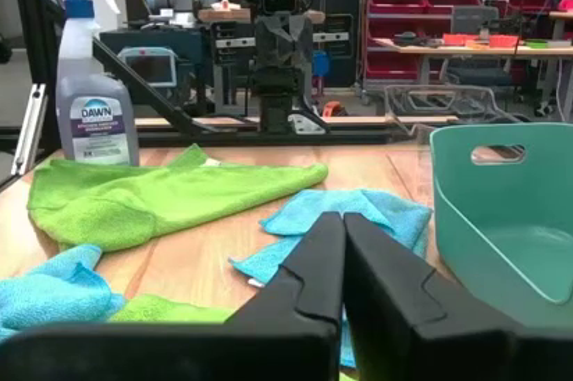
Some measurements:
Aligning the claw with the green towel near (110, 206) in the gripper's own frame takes 20.3 centimeters to the left and 15.4 centimeters down.
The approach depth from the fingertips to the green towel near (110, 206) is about 30.4 centimeters.
